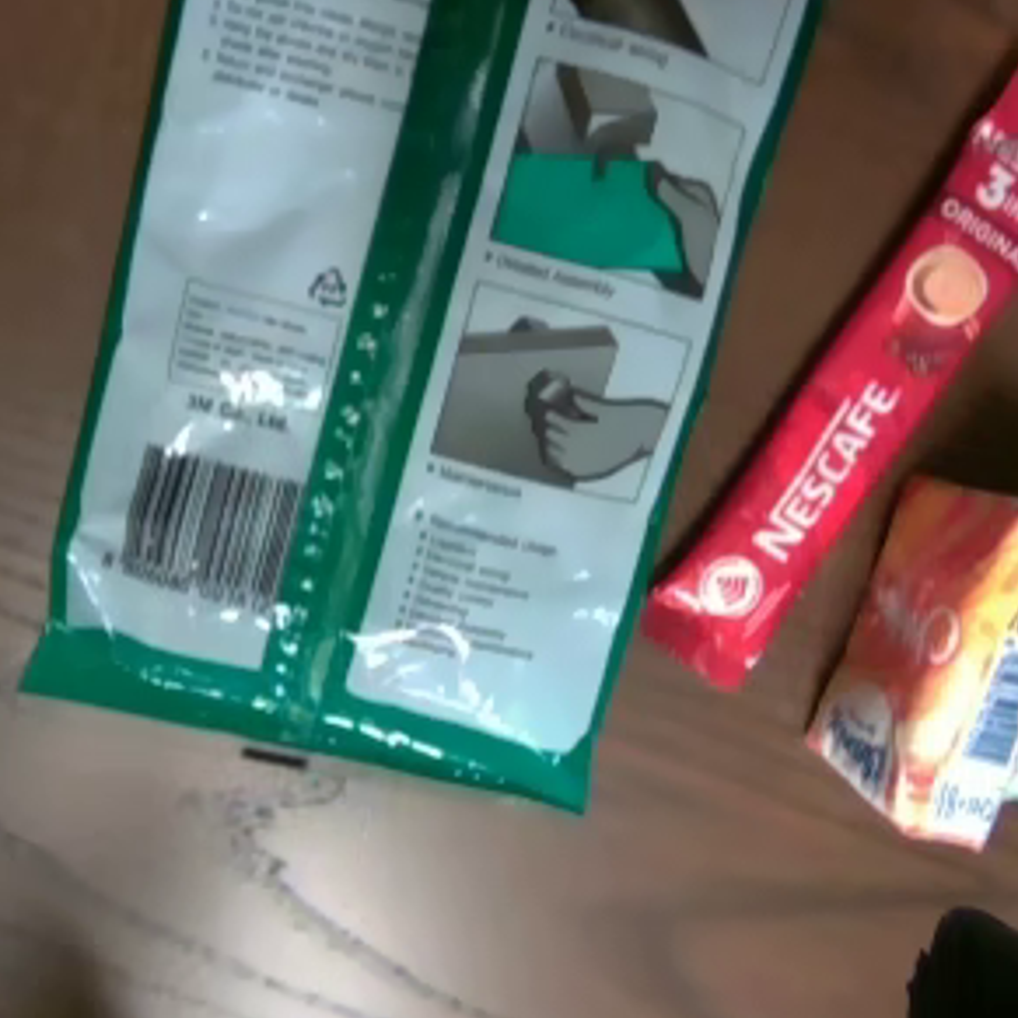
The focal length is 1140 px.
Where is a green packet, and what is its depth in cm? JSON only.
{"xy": [358, 323], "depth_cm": 24.8}
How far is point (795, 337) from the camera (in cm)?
26.9
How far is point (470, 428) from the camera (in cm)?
25.1
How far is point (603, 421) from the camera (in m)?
0.252
